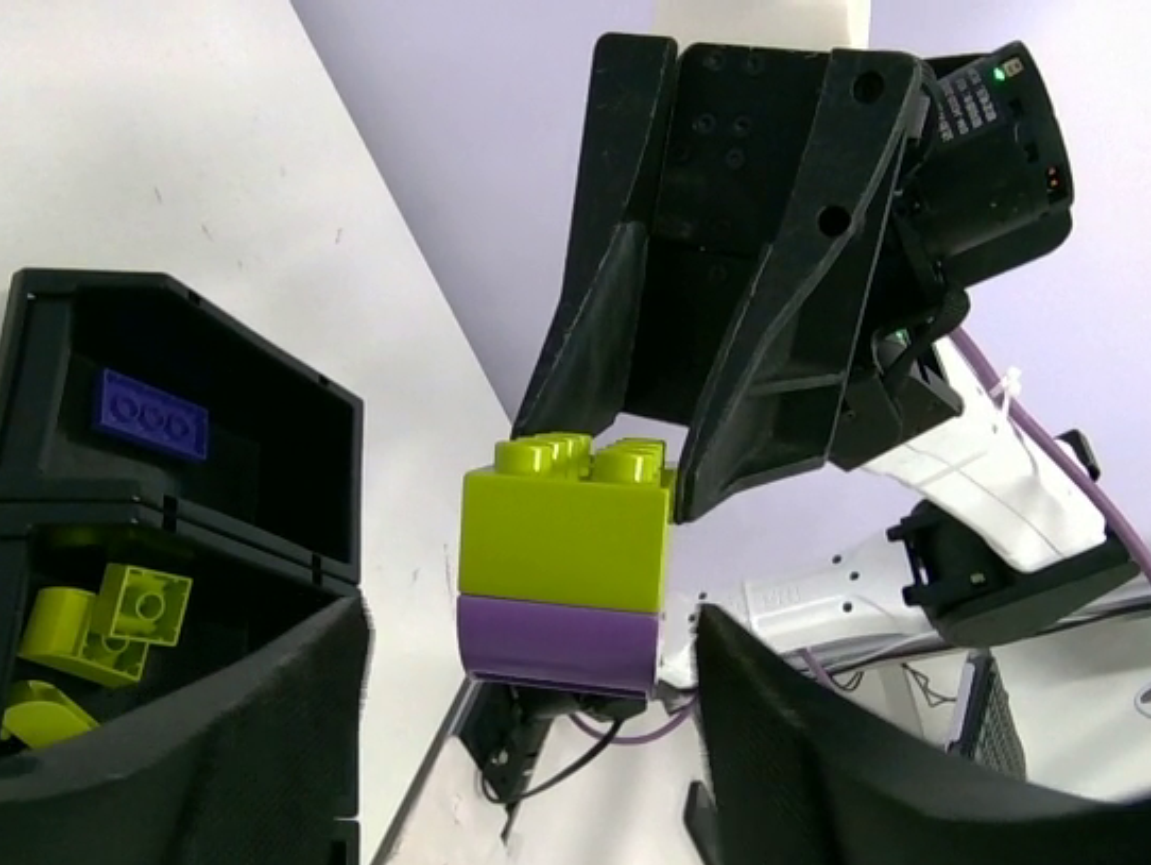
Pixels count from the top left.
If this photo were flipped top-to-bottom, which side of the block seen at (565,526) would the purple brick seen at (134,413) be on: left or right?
Left.

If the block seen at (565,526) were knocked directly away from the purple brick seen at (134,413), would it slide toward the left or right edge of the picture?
Right.

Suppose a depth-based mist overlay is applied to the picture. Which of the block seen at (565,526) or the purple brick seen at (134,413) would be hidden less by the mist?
The block.

